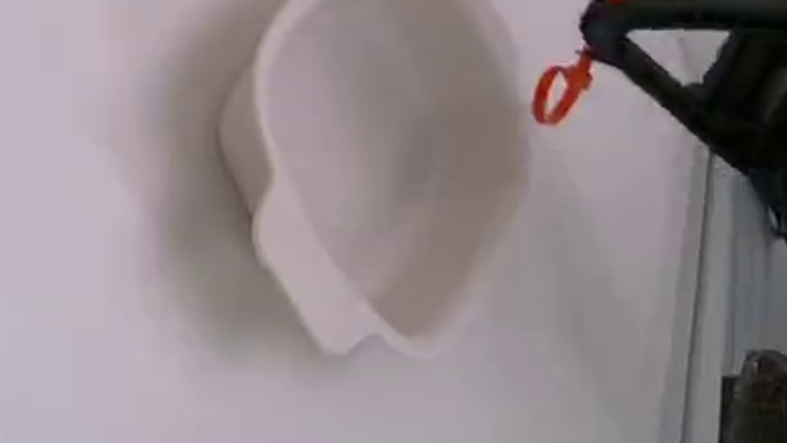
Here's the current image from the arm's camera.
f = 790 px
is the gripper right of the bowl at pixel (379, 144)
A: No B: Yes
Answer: A
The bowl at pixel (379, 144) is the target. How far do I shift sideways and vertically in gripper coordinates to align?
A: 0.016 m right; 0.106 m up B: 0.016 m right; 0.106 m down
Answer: B
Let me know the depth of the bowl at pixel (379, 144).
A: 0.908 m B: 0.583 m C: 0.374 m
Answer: C
